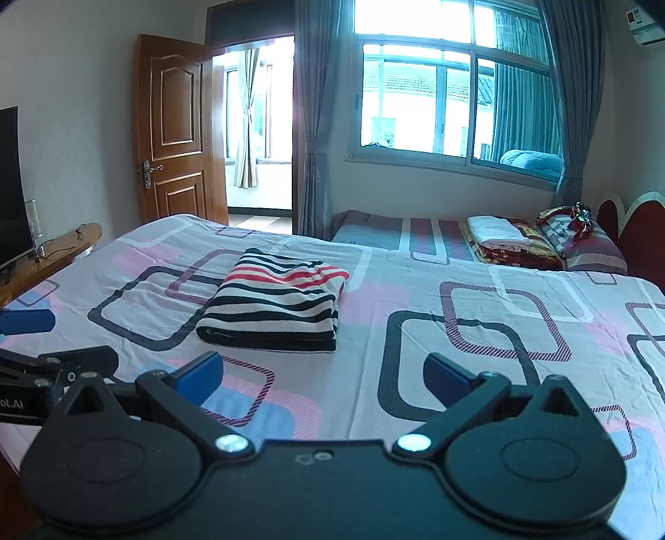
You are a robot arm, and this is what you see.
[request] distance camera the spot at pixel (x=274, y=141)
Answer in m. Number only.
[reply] 3.50
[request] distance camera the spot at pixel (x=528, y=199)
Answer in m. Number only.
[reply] 1.87
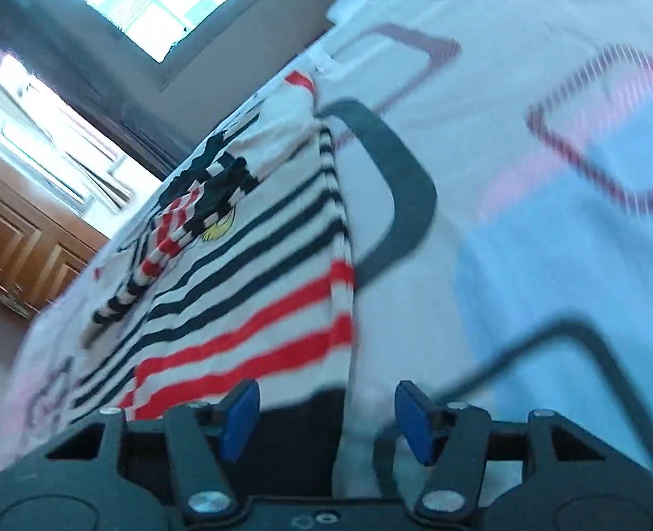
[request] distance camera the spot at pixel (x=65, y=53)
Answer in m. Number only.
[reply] 1.44
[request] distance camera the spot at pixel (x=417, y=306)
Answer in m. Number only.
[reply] 0.18
